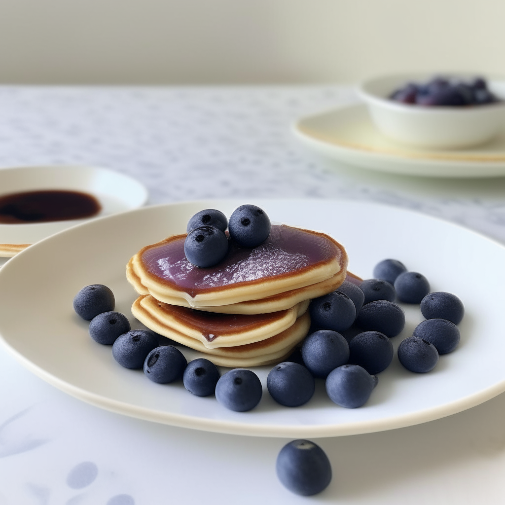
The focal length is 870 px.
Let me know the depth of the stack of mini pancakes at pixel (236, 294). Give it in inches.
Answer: Estimated at 10.8 in.
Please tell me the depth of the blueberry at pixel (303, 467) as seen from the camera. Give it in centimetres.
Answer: About 23.3 cm.
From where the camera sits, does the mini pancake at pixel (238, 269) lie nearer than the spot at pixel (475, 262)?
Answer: yes
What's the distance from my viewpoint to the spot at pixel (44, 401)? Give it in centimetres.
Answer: Approximately 26.6 cm.
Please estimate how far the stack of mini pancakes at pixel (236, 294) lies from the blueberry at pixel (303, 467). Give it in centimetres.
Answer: About 6.3 cm.
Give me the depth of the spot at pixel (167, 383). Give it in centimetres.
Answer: 26.5 cm.
